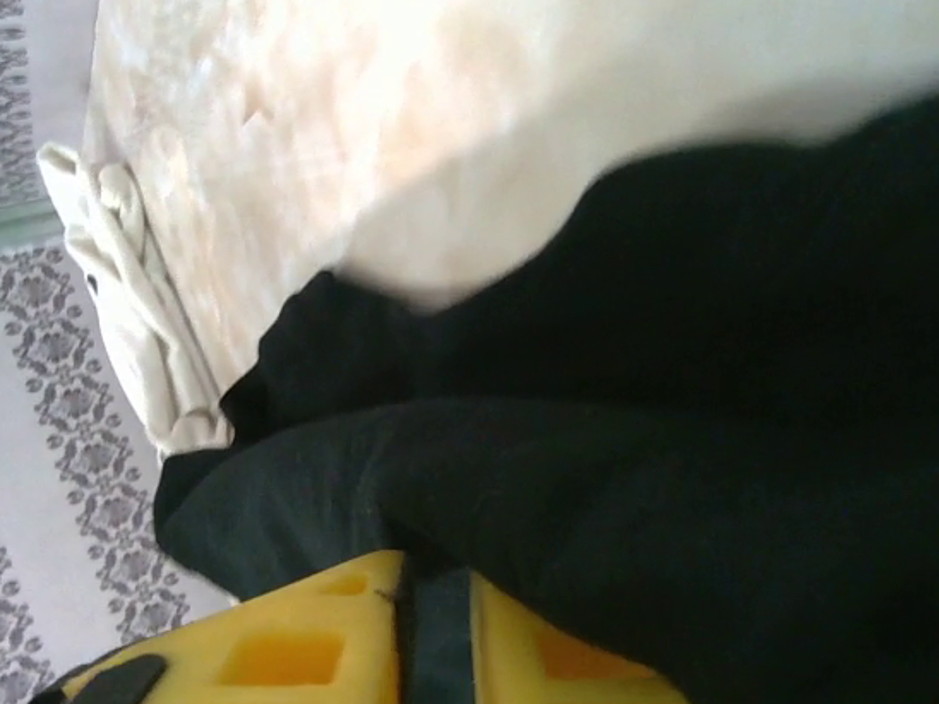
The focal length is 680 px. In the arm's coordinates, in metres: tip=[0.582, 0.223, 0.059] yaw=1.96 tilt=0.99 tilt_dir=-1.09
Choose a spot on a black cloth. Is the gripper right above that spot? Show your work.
Black cloth: pixel (720, 471)
Going straight down, the gripper lands at: (648, 470)
Gap right in the image ≈ 0.023 m
Gap up in the image ≈ 0.028 m
Image right, in the arm's axes = (cos(yaw), sin(yaw)) = (cos(1.96), sin(1.96)) = (-0.379, 0.925)
Image up, in the arm's axes = (-sin(yaw), cos(yaw)) = (-0.925, -0.379)
Move = gap right × image right + gap up × image up = 0.023 × (-0.379, 0.925) + 0.028 × (-0.925, -0.379) = (-0.035, 0.011) m
Target = tip + move = (0.582, 0.223) + (-0.035, 0.011) = (0.547, 0.234) m
Distance to move = √((-0.035)² + 0.011²) = 0.037 m
Lined up (within 0.02 m)? 0.037 ≥ 0.02, so no
